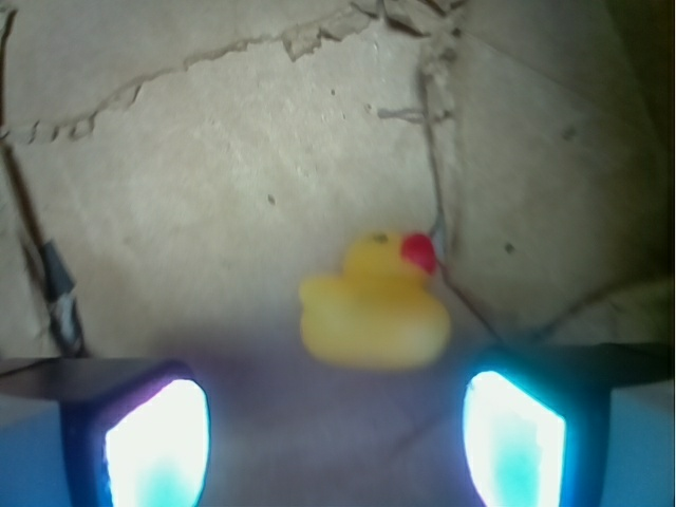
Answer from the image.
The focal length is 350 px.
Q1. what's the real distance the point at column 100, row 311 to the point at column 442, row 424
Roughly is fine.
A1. 4 in.

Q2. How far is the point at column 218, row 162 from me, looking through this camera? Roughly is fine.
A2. 4 in.

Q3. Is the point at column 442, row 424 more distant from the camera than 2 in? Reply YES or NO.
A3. YES.

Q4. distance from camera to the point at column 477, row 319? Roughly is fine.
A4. 4 in.

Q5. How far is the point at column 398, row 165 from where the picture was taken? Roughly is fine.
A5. 4 in.

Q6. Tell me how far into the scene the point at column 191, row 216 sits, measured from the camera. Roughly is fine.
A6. 4 in.

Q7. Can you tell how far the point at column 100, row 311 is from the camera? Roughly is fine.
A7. 4 in.

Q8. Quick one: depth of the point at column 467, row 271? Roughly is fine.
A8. 4 in.

